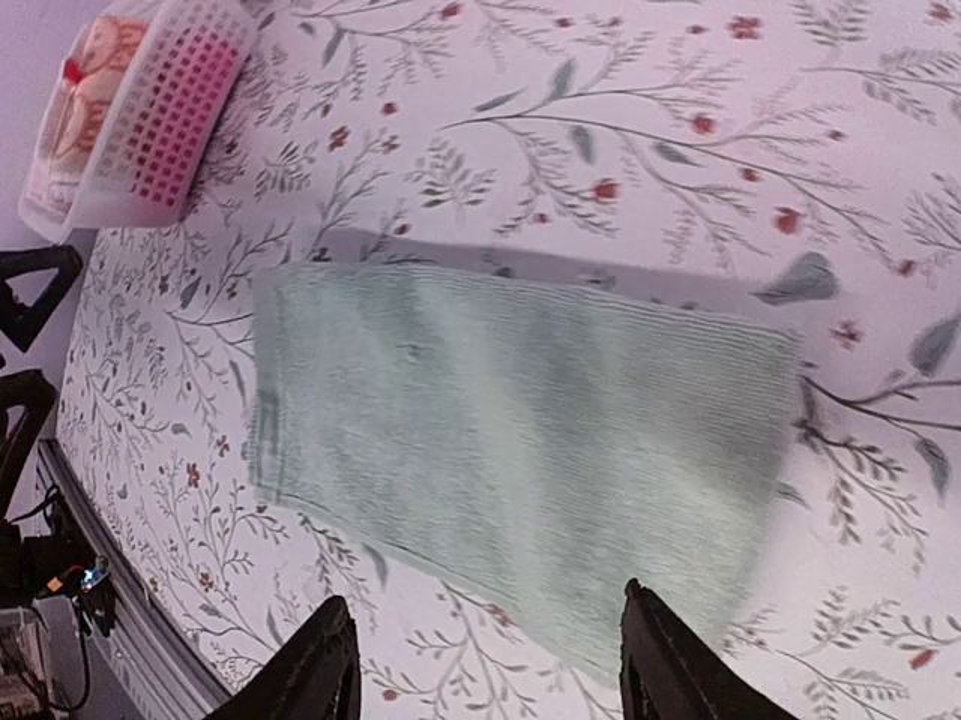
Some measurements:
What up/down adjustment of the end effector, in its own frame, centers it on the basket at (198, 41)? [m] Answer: 0.179 m up
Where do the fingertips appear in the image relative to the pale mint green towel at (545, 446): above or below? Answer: below
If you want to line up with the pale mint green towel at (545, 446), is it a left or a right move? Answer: right
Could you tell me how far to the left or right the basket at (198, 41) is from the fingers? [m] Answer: 0.217 m left
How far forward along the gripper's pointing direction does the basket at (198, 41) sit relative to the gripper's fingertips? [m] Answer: 0.311 m
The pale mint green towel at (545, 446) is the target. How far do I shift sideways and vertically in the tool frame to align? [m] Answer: 0.023 m right; 0.024 m down
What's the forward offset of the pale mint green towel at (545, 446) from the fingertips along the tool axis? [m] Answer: 0.094 m
